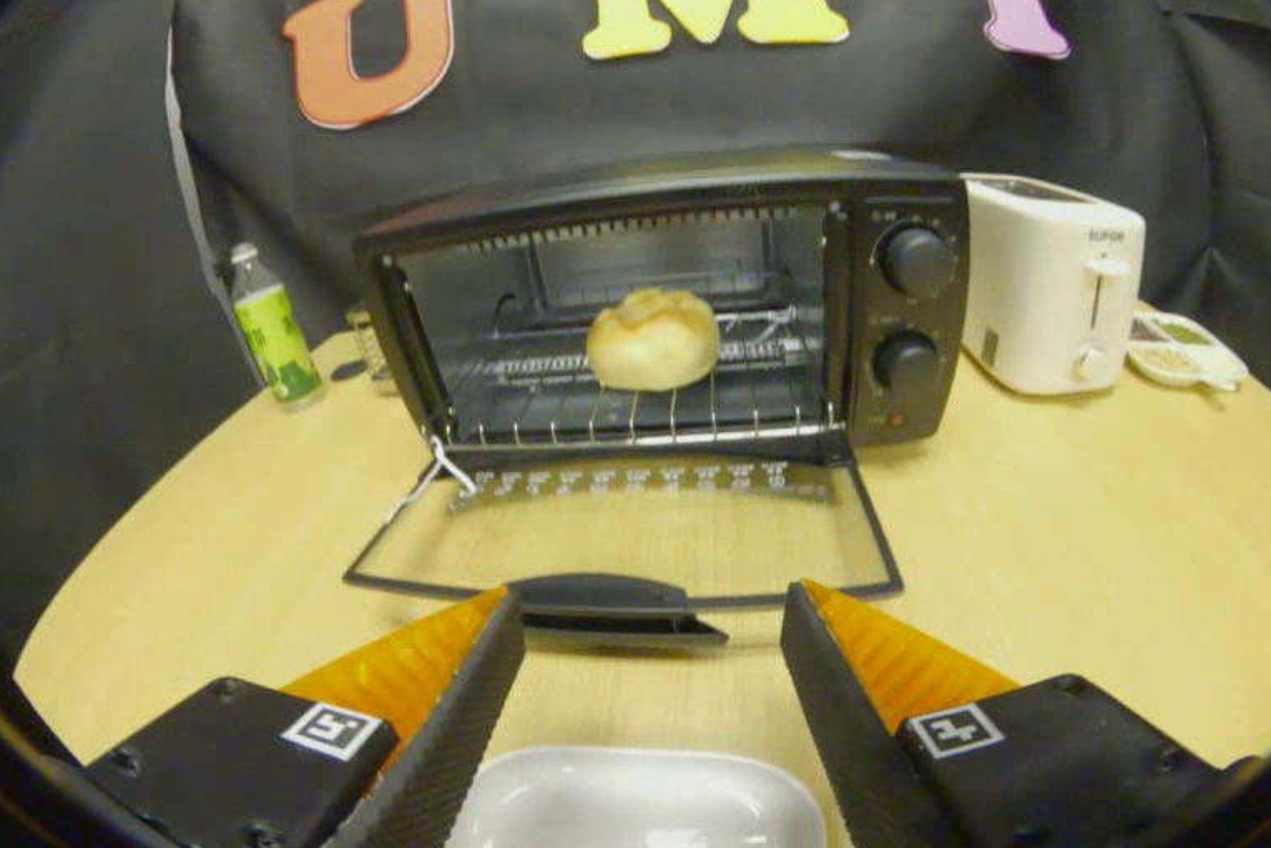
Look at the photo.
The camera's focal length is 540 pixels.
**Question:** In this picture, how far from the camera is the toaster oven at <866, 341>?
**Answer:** 26.7 cm

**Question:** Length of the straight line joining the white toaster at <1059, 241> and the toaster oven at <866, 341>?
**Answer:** 18.6 cm

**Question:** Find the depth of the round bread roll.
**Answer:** 29.5 cm

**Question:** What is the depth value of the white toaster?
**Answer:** 27.5 cm

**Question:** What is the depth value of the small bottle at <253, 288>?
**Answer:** 41.0 cm

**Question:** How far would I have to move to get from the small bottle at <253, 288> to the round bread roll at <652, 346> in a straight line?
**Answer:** 42.3 cm

